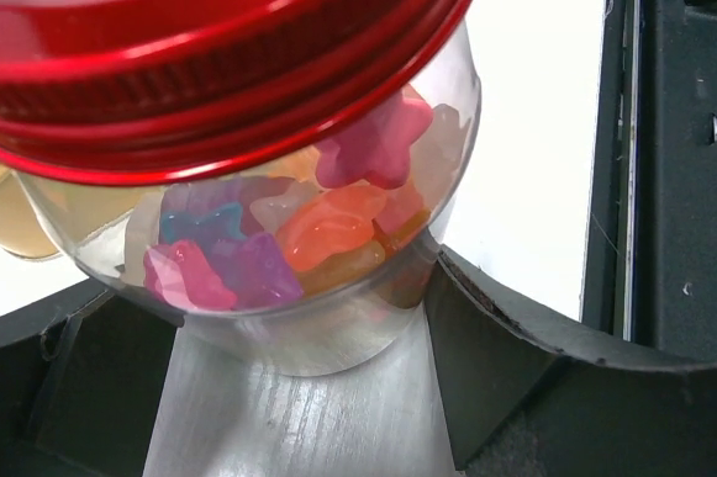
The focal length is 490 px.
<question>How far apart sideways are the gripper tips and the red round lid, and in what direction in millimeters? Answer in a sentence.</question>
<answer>In the left-right direction, the red round lid is displaced from the claw by 9 mm to the left.</answer>
